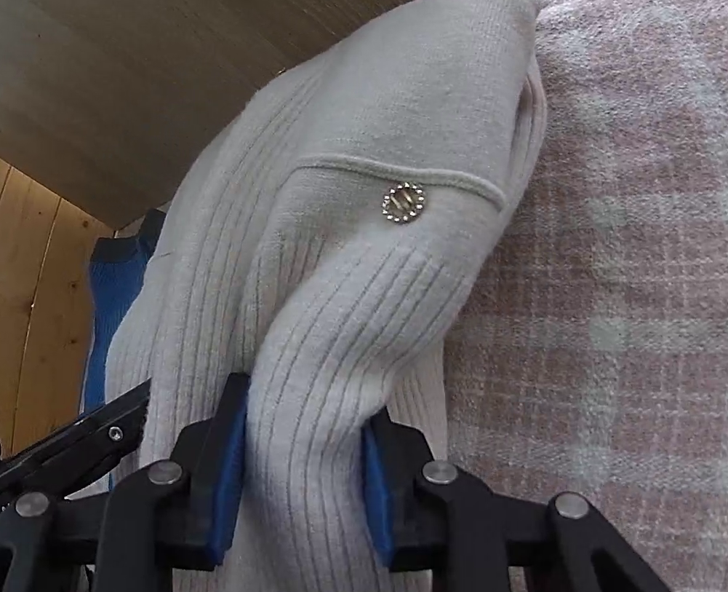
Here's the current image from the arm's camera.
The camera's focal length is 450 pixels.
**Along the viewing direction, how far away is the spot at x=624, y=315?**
~0.119 m

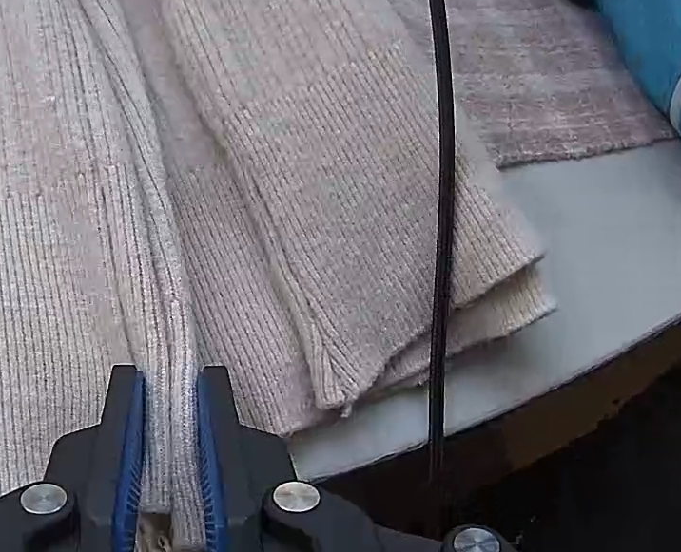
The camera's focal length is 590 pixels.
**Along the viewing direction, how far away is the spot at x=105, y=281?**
~0.129 m

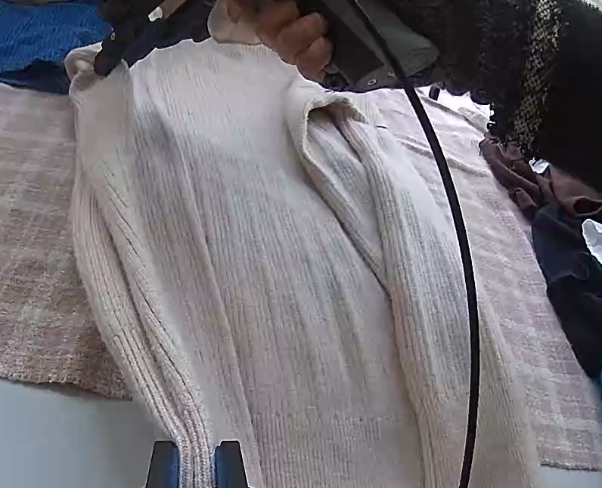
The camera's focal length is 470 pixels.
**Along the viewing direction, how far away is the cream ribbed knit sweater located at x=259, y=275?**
~0.252 m

